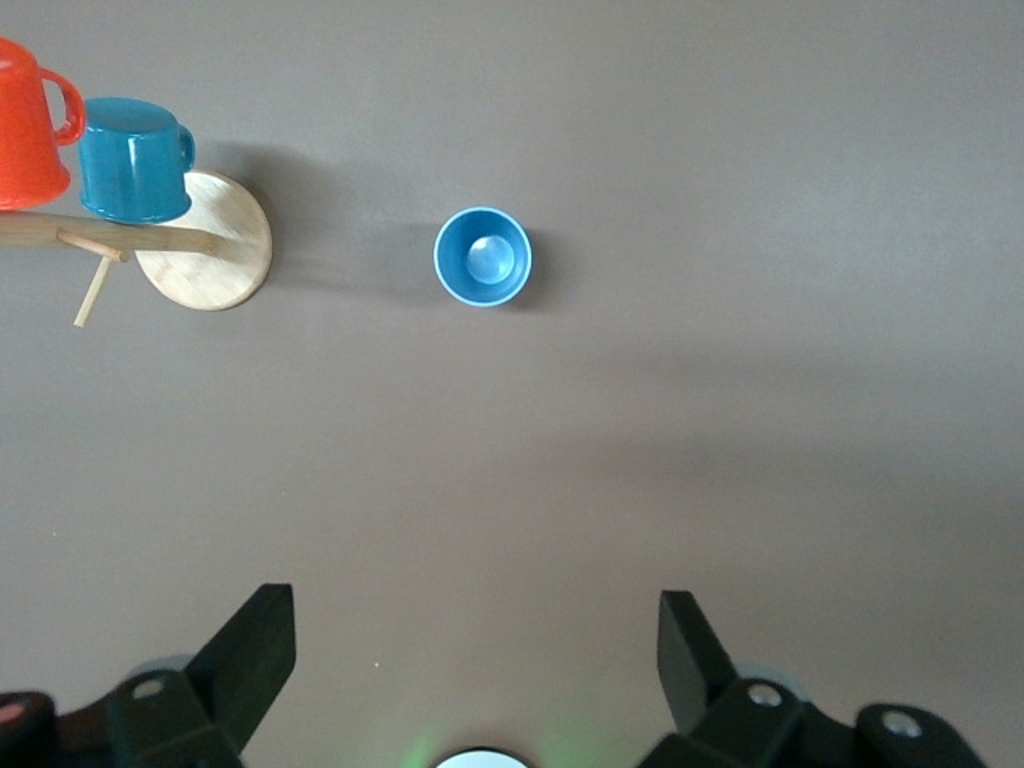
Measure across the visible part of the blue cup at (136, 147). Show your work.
Actual size ≈ 8.9 cm
Edge pixels: (136, 100), (136, 223)
Apparent size = 223 − 100 = 123 px
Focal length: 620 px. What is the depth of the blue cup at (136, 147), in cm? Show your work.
Depth = focal length × actual size ÷ apparent size = 620 × 8.9 ÷ 123 = 44.9 cm
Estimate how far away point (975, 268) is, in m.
0.598
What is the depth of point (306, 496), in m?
0.654
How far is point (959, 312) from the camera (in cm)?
60.7
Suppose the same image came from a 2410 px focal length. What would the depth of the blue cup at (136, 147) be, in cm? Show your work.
Depth = focal length × actual size ÷ apparent size = 2410 × 8.9 ÷ 123 = 174.4 cm
